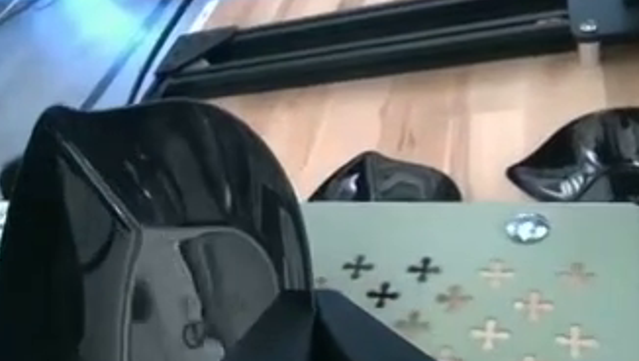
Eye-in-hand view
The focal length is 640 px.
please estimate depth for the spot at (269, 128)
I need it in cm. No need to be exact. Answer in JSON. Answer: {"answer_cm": 47}
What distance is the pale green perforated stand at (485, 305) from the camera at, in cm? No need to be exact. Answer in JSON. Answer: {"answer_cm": 14}
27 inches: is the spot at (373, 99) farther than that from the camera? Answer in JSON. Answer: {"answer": false}
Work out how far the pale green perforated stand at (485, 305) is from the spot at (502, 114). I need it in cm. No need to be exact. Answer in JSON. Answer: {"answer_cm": 28}
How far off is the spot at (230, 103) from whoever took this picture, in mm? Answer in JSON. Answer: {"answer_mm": 509}
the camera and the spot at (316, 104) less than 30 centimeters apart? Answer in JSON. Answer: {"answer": false}
